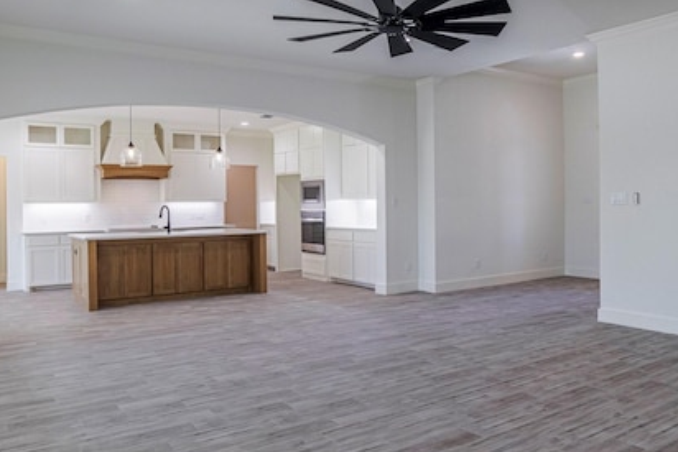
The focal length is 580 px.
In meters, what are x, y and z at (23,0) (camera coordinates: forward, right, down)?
(4.89, -2.61, -1.88)

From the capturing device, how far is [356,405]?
12.3 ft

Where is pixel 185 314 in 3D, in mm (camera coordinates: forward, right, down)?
(6989, -1798, 1036)

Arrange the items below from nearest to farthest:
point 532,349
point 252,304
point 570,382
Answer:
point 570,382 → point 532,349 → point 252,304

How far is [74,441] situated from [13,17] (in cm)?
397

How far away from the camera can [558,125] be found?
9493mm

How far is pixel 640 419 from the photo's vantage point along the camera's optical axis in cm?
335

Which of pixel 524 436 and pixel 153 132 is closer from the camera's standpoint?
pixel 524 436

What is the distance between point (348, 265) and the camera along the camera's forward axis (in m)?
9.23

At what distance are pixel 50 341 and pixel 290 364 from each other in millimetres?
2564

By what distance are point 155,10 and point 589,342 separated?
4.83m

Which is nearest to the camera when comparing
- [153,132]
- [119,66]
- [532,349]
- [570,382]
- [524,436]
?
[524,436]

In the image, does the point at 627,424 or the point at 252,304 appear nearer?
the point at 627,424

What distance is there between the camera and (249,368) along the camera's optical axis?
4.61 metres

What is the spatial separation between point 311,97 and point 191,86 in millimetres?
1572

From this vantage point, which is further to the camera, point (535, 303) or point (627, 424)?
point (535, 303)

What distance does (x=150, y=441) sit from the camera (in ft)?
10.8

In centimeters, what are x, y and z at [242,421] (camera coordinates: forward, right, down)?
(352, -56, 115)

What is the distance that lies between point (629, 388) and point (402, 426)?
1681 mm

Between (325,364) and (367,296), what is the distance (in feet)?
11.0

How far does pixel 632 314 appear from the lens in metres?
5.73

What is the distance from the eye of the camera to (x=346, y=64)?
7165 millimetres

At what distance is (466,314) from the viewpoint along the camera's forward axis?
6.53m
